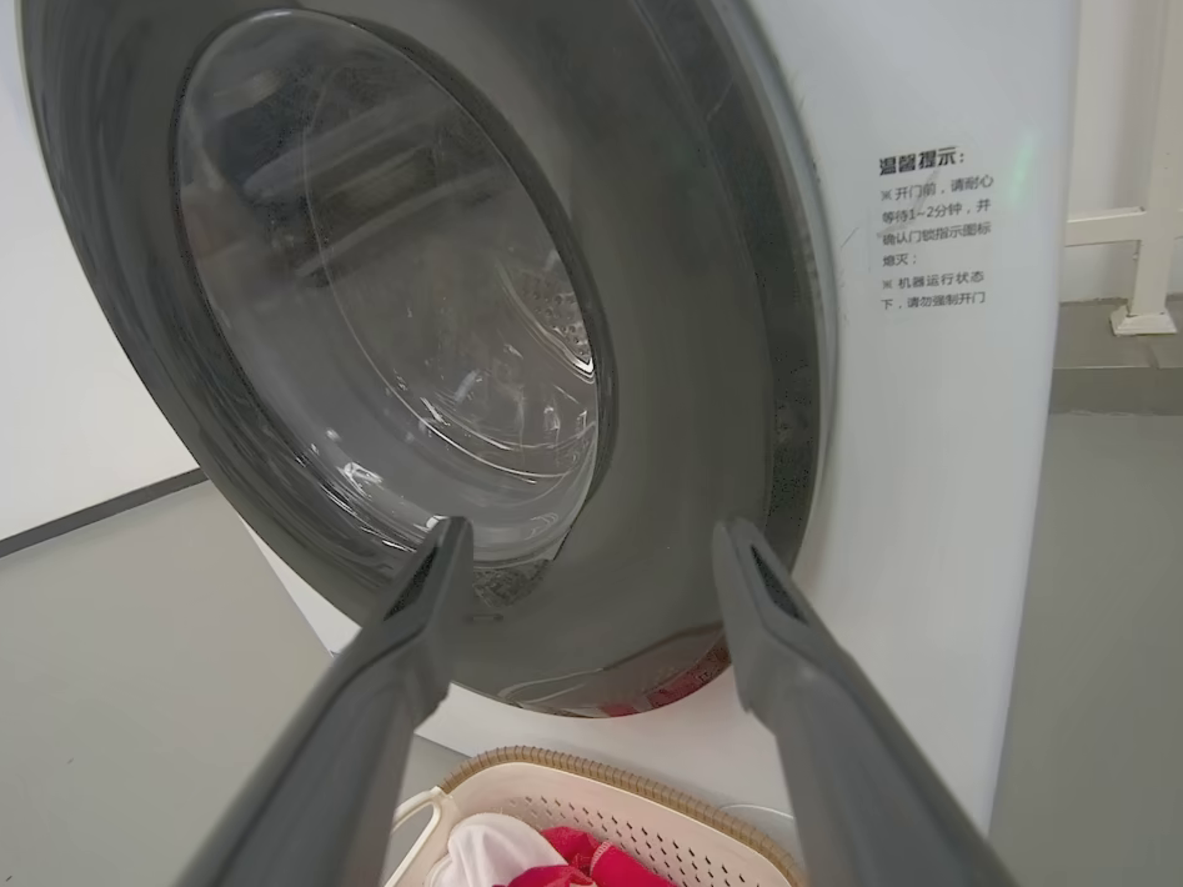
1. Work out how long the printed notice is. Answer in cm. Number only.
5.1
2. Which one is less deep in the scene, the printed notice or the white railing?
printed notice
